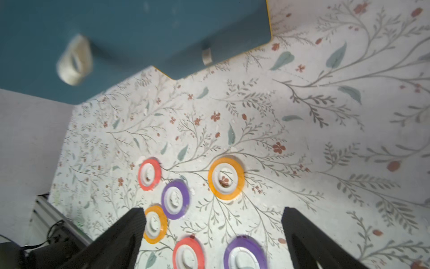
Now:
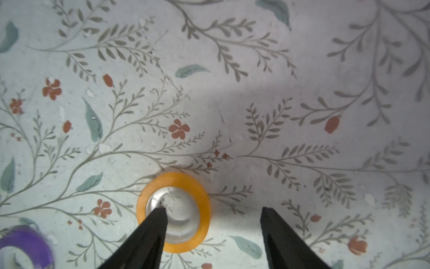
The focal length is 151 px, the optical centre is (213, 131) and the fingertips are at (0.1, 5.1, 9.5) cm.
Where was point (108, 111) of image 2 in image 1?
[240, 131]
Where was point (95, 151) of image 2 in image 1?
[228, 149]
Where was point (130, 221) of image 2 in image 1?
[237, 194]
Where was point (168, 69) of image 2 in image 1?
[278, 115]
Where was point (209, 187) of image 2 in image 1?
[292, 186]
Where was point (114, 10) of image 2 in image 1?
[255, 86]
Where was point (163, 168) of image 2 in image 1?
[264, 167]
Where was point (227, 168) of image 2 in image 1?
[307, 177]
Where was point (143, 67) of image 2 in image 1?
[264, 113]
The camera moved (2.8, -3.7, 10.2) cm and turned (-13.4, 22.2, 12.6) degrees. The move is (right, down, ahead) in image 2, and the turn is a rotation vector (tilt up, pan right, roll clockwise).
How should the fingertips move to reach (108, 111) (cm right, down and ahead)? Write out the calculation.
Same point in image 1: (240, 131)
Lens distortion: small
With the camera's turn undone = (240, 131) rotated by (13.4, -22.2, -12.6) degrees = (176, 95)
Disparity in x = 176 - 108 = 68 px
Pixels from centre = 176 - 213 = -37 px
Depth = (focal length * move right - pixels from centre * move ahead) / disparity = (151 * 2.8 - (-37) * 10.2) / 68 = (422.8 - (-377.4)) / 68 = 800.2 / 68 = 11.8 cm
Right of the camera = (x - centre x) * depth / focal length = (108 - 213) * 11.8 / 151 = -8.2 cm
Down from the camera = (y - centre y) * depth / focal length = (111 - 131) * 11.8 / 151 = -1.6 cm
Offset = (right, down, depth) - fingertips = (-8.2, -1.6, 11.8) - (0.1, 5.1, 9.5) = (-8.3, -6.7, 2.3) cm
Is that point where the fingertips would close? no
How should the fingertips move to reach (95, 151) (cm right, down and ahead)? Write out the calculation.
Same point in image 1: (228, 149)
Lens distortion: small
With the camera's turn undone = (228, 149) rotated by (13.4, -22.2, -12.6) degrees = (168, 116)
Disparity in x = 168 - 95 = 73 px
Pixels from centre = 168 - 213 = -45 px
Depth = (focal length * move right - pixels from centre * move ahead) / disparity = (151 * 2.8 - (-45) * 10.2) / 73 = (422.8 - (-459)) / 73 = 881.8 / 73 = 12.1 cm
Right of the camera = (x - centre x) * depth / focal length = (95 - 213) * 12.1 / 151 = -9.5 cm
Down from the camera = (y - centre y) * depth / focal length = (151 - 131) * 12.1 / 151 = 1.6 cm
Offset = (right, down, depth) - fingertips = (-9.5, 1.6, 12.1) - (0.1, 5.1, 9.5) = (-9.6, -3.5, 2.6) cm
Is that point where the fingertips would close? no
